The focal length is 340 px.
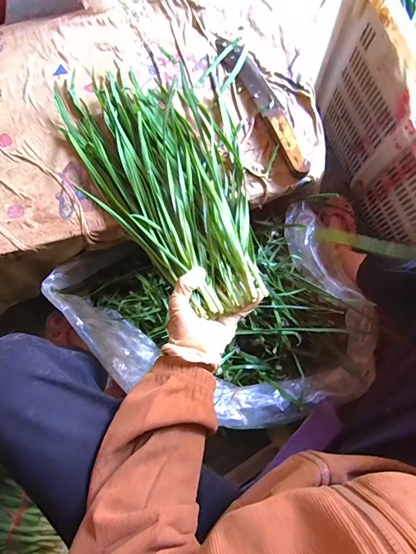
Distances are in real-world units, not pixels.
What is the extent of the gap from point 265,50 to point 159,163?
28.0 cm

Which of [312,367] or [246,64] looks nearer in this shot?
[246,64]

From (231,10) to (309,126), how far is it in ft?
0.82

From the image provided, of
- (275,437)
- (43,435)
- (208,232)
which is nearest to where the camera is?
(43,435)

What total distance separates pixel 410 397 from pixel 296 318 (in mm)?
238

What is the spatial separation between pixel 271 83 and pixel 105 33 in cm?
29.6

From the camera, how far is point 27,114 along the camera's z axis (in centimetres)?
54.4

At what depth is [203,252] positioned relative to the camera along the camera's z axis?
43.1 centimetres

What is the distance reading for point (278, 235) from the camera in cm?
62.2

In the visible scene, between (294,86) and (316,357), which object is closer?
(294,86)

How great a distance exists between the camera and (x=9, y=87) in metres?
0.56

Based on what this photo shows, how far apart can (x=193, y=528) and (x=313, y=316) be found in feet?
1.34

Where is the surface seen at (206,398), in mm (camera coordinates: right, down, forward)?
(-2, 127, 353)

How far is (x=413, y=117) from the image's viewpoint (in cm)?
54.5

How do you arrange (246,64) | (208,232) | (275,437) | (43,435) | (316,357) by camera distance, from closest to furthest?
(43,435)
(208,232)
(246,64)
(316,357)
(275,437)

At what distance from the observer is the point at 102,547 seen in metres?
0.28

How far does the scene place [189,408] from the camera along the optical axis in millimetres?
333

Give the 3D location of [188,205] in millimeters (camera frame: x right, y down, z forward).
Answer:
(-26, -96, 453)

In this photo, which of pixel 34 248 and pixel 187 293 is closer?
pixel 187 293

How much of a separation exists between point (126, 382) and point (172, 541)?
26.3 centimetres

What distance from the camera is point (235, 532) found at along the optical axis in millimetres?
232

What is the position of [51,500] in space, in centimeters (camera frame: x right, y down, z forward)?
(-14.4, 20.5, 31.0)

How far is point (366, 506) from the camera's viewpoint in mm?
207
